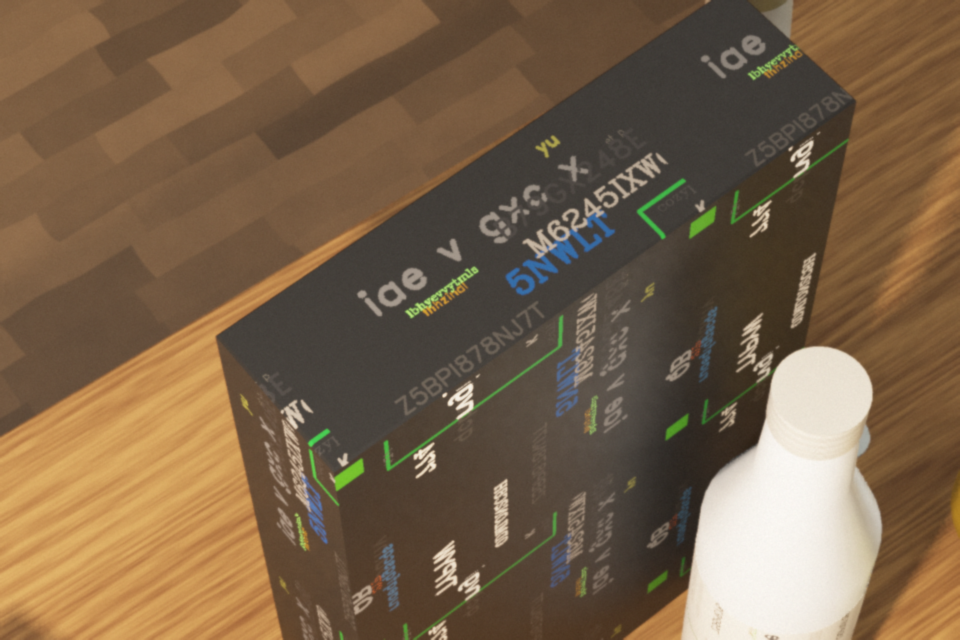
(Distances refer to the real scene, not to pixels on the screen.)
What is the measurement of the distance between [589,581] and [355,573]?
0.168 metres

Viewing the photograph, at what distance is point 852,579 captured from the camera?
0.780 meters

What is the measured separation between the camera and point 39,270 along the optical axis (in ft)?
5.626

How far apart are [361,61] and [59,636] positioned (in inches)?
36.85

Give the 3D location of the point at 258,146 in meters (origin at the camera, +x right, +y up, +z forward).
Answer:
(-0.164, 0.128, 1.766)

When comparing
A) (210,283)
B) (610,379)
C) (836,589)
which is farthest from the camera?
(210,283)

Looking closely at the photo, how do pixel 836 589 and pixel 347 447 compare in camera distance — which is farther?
pixel 836 589

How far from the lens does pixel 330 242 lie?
1.014 metres

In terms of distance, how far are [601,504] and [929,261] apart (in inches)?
10.75

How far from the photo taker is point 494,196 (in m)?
0.675

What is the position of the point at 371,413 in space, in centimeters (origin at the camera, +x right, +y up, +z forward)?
(-2.9, -2.5, 64.1)

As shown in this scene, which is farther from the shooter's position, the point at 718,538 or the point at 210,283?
the point at 210,283

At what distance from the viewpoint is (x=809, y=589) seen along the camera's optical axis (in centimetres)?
77.4

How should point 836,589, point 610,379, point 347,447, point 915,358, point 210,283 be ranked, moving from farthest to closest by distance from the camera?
point 210,283 → point 915,358 → point 836,589 → point 610,379 → point 347,447

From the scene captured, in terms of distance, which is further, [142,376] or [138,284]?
[138,284]

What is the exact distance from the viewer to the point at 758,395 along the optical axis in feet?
2.692

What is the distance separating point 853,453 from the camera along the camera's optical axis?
73.1 centimetres

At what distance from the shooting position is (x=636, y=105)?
0.690 m

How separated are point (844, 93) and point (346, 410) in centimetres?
17.4

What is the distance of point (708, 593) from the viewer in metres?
0.809

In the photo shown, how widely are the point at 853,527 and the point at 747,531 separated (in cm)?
3.4

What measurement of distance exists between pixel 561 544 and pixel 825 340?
23.4 centimetres

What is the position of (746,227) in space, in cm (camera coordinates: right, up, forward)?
(7.8, 2.7, 70.3)
